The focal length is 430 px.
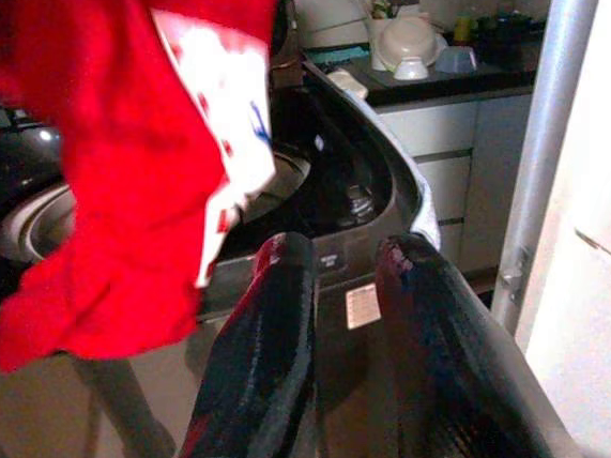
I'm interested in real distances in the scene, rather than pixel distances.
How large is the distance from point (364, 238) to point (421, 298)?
0.948ft

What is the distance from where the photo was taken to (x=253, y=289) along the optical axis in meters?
0.077

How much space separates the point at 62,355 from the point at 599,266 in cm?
40.5

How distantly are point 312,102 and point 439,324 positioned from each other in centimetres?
56.5

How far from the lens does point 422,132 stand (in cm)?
93.3

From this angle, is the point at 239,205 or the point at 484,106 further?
the point at 484,106

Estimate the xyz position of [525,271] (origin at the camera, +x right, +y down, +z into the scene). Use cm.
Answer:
(17.8, 3.4, 34.3)

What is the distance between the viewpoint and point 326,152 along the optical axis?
1.691 ft

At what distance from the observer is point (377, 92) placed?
3.039 ft

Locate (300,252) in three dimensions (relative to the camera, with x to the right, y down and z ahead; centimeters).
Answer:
(-0.1, 0.5, 8.9)

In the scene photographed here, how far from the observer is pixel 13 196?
0.558 metres

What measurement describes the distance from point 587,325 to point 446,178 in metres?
0.718

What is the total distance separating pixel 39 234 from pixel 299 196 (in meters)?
0.326

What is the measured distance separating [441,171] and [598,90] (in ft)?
2.458

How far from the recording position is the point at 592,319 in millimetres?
307

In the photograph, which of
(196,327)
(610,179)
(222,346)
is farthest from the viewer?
(196,327)

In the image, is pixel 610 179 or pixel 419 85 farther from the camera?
pixel 419 85

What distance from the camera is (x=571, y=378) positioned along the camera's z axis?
0.339 m

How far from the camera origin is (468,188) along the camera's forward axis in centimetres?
101.0

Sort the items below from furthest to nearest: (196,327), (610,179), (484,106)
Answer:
(484,106) > (196,327) > (610,179)

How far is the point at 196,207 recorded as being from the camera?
291 mm

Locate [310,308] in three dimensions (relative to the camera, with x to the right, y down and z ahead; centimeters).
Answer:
(0.1, 1.3, 7.1)

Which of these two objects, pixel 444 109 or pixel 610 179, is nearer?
pixel 610 179
